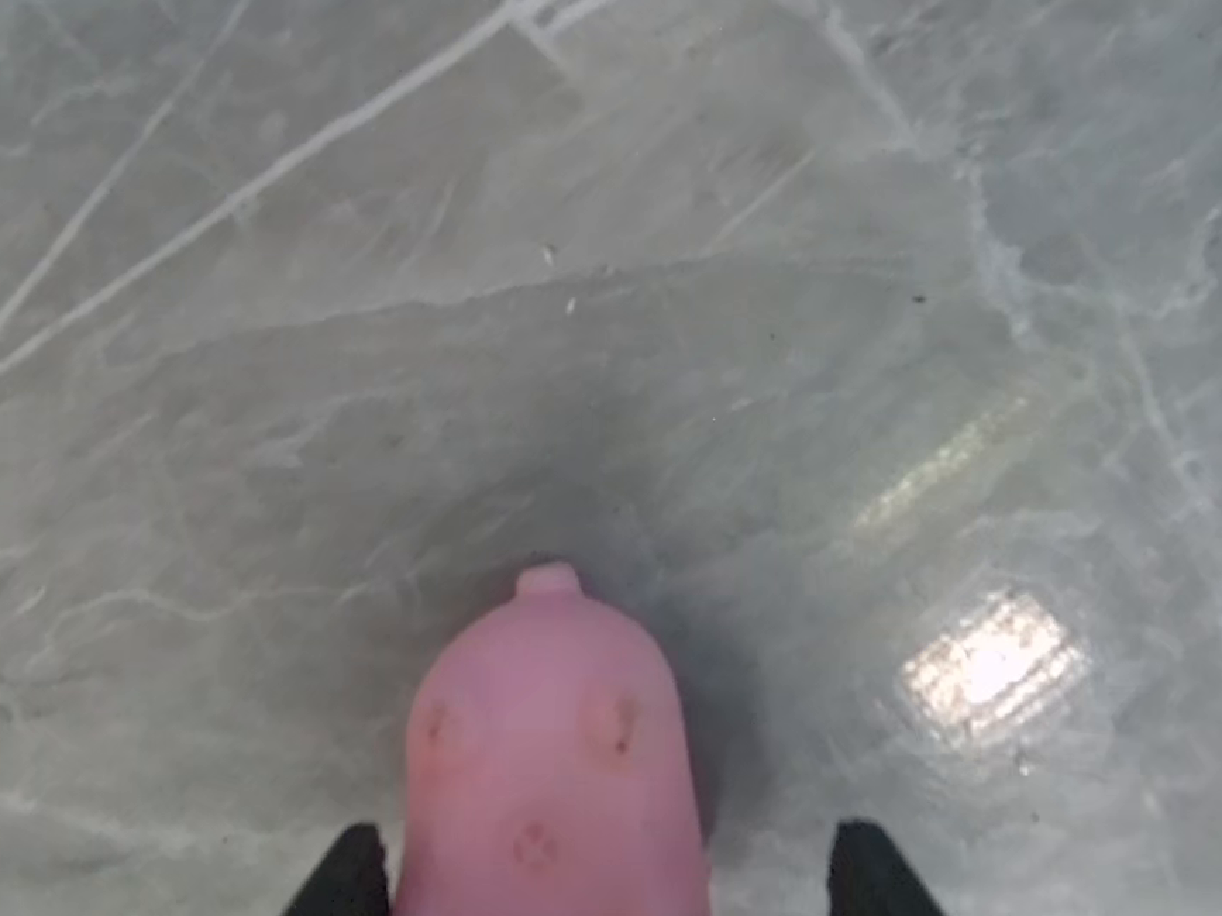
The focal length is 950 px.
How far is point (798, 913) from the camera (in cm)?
11.4
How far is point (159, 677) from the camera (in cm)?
11.4
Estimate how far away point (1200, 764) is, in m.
0.114
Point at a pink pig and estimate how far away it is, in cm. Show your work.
Position in the image: (554, 865)
Edge pixels: (402, 873), (708, 873)
Size in the image = 708 - 402 = 306 px
Real size: about 2.9 cm
Depth = focal length * real size / size in the image = 950 * 2.9 / 306 = 9.0 cm
